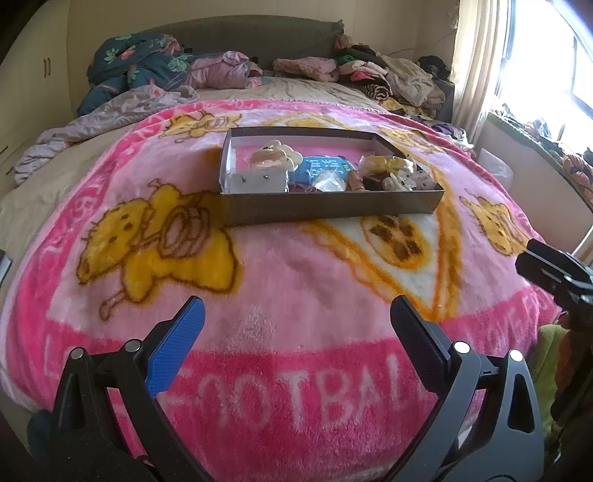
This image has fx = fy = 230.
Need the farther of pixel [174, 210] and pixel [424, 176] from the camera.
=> pixel [424, 176]
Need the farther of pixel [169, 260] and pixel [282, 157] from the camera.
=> pixel [282, 157]
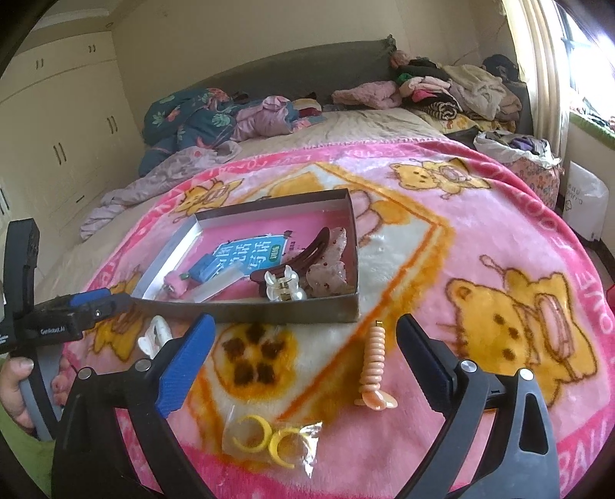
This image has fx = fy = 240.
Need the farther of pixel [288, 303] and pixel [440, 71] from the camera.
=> pixel [440, 71]
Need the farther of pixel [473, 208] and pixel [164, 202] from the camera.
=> pixel [164, 202]
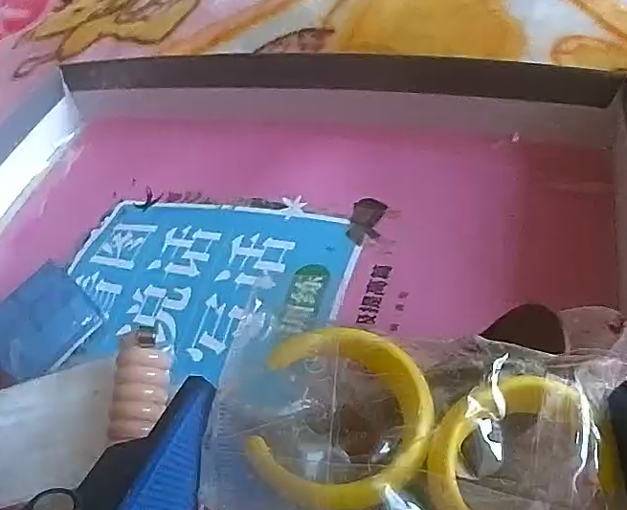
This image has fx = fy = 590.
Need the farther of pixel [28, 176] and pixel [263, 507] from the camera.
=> pixel [28, 176]
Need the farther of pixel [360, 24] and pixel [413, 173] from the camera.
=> pixel [360, 24]
